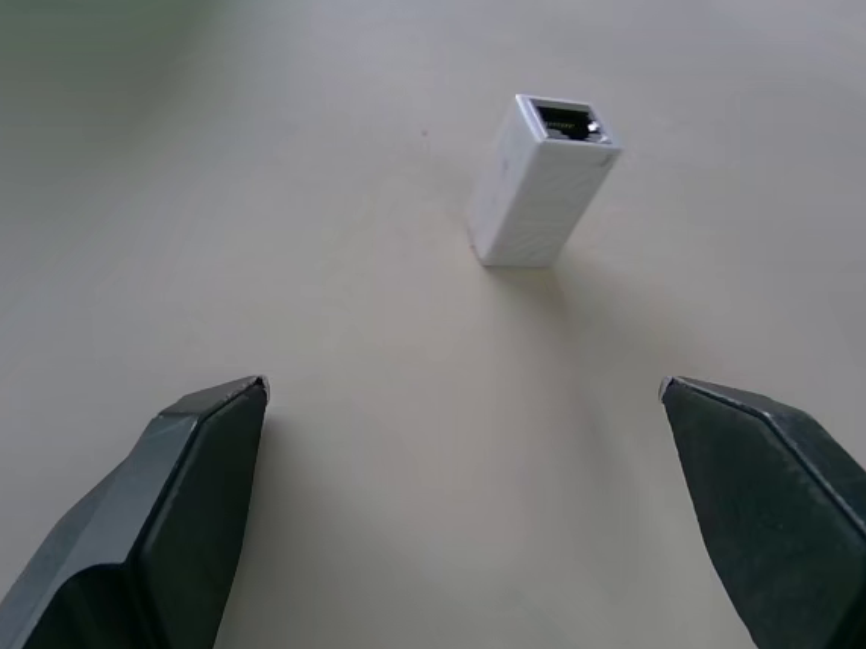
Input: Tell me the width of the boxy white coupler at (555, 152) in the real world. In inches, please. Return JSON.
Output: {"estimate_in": 0.9}
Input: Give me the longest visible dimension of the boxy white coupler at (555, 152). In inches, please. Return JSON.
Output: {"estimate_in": 1.4}
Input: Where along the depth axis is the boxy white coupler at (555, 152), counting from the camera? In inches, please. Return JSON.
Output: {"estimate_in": 4.4}
